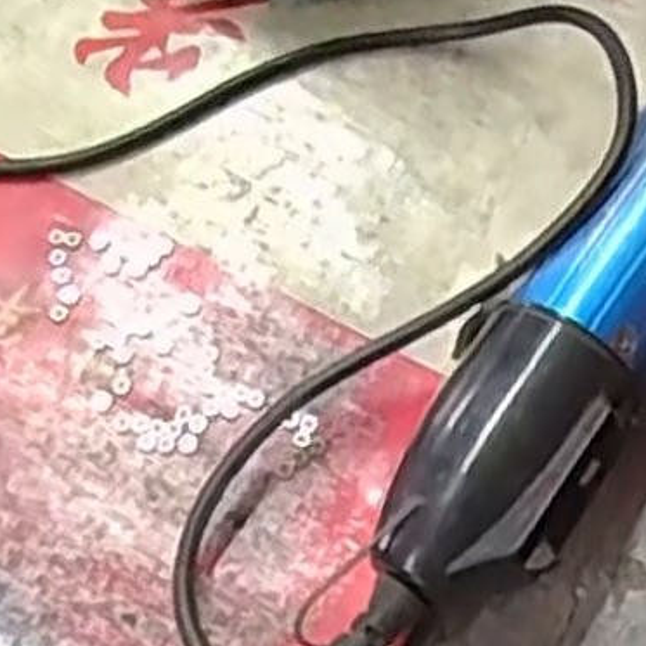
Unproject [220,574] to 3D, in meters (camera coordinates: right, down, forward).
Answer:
(-0.024, 0.059, 0.322)

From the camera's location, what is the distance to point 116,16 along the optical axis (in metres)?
0.380

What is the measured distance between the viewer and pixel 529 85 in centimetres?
37.0

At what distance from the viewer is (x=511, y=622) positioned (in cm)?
31.8

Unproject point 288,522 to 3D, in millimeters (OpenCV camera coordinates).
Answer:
(-8, 48, 327)

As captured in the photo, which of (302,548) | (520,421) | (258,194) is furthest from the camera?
(258,194)

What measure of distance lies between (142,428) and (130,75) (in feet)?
0.334

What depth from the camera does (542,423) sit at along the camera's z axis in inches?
11.57

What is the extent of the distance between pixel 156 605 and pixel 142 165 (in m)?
0.116

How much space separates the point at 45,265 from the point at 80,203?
1.9 centimetres

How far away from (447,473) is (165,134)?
0.428 feet

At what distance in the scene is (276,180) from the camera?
0.359m

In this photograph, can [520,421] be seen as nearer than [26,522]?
Yes

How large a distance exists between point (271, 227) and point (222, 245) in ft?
0.044

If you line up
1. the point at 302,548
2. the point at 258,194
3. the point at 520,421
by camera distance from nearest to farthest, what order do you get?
the point at 520,421 < the point at 302,548 < the point at 258,194

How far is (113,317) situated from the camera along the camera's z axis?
34.7 centimetres

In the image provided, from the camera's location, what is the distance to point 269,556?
0.323 metres

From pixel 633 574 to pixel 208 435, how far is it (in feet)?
0.353

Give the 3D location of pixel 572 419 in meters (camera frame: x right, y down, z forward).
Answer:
(0.055, 0.021, 0.295)

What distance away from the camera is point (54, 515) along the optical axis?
0.328 meters

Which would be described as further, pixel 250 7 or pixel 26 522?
pixel 250 7

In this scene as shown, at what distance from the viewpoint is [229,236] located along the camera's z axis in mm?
354

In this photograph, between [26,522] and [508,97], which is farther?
[508,97]
